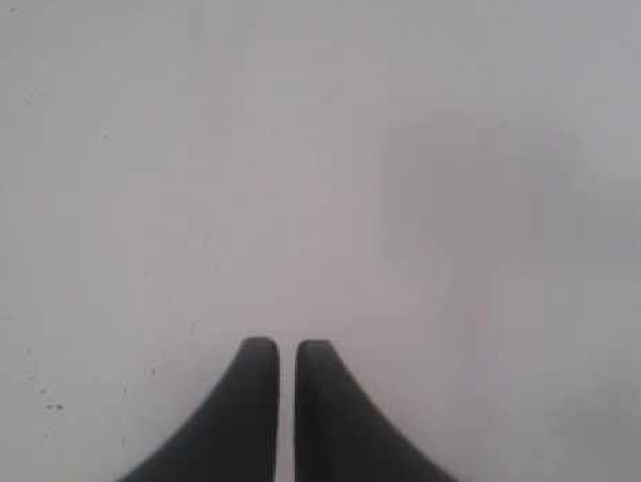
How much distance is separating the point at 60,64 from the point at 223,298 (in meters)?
0.26

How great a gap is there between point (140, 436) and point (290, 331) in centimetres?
17.0

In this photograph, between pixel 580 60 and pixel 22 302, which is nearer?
pixel 22 302

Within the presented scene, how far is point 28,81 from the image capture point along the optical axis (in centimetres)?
61.4

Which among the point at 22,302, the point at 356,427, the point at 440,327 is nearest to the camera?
the point at 356,427

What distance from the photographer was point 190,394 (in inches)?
25.42

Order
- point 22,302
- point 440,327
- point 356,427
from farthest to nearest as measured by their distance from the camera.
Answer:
1. point 440,327
2. point 22,302
3. point 356,427

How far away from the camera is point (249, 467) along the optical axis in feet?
0.24

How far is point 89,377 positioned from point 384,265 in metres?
0.30

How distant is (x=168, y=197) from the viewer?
63.9 cm

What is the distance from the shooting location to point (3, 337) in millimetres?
606

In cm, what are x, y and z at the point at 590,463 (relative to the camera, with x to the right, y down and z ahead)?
(31.5, 26.0, 82.2)

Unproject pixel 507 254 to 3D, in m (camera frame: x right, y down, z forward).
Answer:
(0.194, 0.014, 0.718)

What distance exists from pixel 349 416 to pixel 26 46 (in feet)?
2.05

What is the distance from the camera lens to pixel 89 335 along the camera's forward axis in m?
0.62

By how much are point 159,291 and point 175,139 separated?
0.14 meters

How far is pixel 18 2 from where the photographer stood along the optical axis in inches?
24.05

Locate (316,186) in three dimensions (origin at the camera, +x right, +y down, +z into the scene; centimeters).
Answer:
(-0.4, -5.4, 66.8)

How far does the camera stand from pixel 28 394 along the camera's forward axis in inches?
23.99

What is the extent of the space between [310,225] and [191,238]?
0.382 feet

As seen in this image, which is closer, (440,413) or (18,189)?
(18,189)

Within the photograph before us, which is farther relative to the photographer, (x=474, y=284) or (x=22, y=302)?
(x=474, y=284)

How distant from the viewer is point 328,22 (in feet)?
2.18
